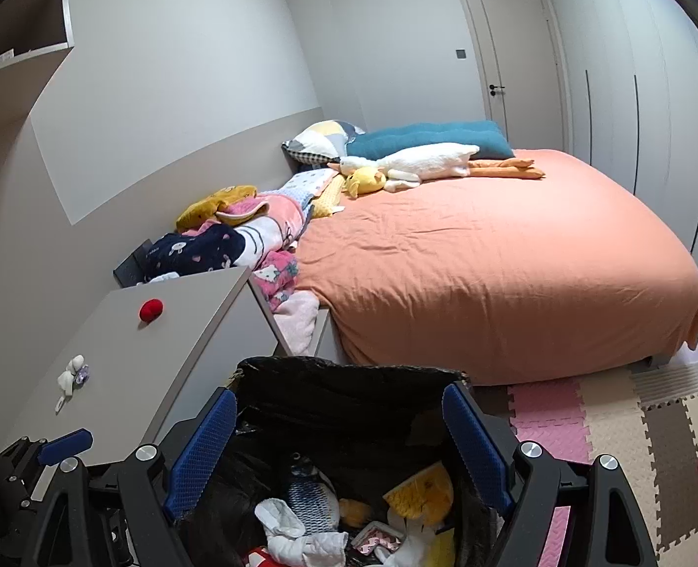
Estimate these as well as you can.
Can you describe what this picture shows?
It shows a bedroom with a large orange-covered bed, a pile of clothes and soft toys, a foam mat floor, and a black-lined container of mixed items between blue-padded gripper fingers in the foreground.

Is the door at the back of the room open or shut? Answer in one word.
Shut

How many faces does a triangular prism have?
A triangular prism has five faces.

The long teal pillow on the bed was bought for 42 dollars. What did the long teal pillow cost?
The long teal pillow cost 42 dollars.

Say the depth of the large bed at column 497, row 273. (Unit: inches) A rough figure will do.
32

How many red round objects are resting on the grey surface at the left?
There is one red round object on the grey surface.

